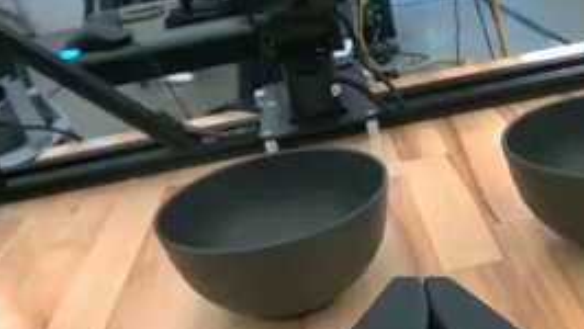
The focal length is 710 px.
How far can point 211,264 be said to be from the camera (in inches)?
16.01

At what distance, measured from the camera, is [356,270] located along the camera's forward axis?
0.428 meters

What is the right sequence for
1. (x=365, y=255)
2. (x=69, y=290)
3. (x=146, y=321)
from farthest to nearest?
(x=69, y=290), (x=146, y=321), (x=365, y=255)

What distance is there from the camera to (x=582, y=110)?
50.5 centimetres

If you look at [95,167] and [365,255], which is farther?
[95,167]

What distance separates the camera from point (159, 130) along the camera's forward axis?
76.3 centimetres

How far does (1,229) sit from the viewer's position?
723 mm

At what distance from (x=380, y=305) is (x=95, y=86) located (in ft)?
2.242

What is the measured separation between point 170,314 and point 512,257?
0.776 feet

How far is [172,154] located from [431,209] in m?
0.320

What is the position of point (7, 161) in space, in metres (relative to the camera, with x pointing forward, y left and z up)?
(0.842, 0.320, 0.003)

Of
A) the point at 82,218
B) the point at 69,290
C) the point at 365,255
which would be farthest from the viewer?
the point at 82,218

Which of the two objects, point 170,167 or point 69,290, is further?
point 170,167

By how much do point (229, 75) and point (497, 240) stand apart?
0.775 m

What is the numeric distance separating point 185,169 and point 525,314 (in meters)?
0.452

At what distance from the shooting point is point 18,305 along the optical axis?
1.834 ft

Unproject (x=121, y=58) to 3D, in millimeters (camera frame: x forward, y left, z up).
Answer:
(1172, 267, 169)

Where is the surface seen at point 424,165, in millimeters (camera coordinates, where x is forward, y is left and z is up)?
(650, -124, -1)

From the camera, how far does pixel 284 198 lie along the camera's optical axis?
0.524m

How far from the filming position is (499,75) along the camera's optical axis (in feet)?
2.591

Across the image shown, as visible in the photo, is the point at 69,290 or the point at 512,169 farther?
the point at 69,290

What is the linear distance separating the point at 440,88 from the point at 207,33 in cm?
51.3

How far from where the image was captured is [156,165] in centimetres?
77.5
